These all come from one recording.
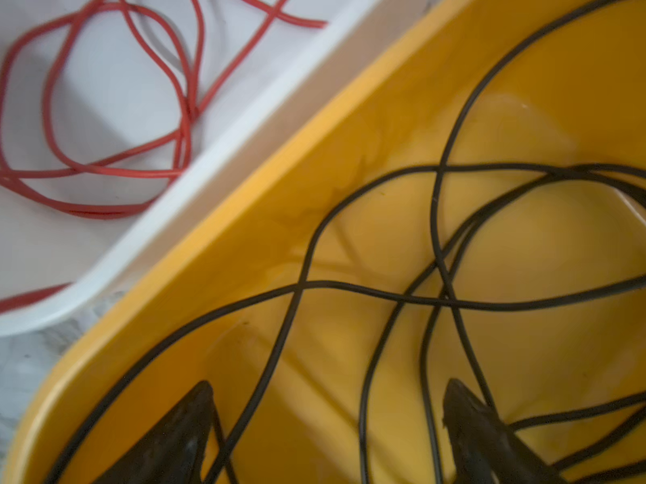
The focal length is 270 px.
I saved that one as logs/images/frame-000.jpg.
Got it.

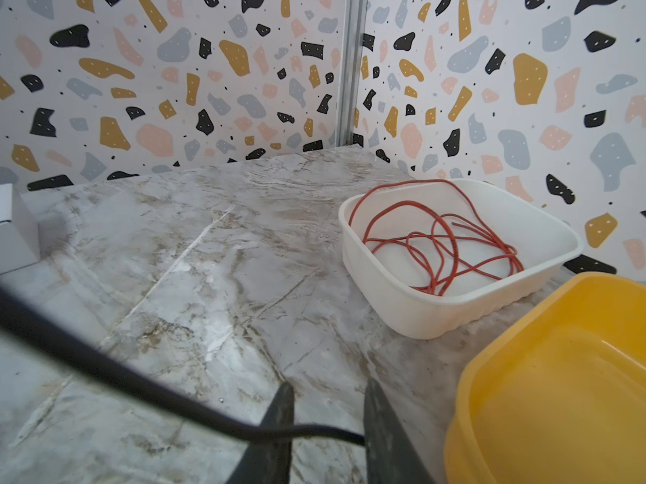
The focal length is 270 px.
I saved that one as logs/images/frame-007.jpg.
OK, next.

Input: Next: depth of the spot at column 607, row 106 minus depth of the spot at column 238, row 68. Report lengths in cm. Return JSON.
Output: {"value_cm": -22.5}
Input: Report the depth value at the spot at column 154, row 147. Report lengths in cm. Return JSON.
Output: {"value_cm": 51.6}
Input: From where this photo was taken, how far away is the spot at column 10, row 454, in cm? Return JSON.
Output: {"value_cm": 17.3}
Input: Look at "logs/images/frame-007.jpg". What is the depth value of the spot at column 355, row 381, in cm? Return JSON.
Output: {"value_cm": 21.8}
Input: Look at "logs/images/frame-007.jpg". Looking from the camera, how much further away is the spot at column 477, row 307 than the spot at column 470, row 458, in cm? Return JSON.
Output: {"value_cm": 9.5}
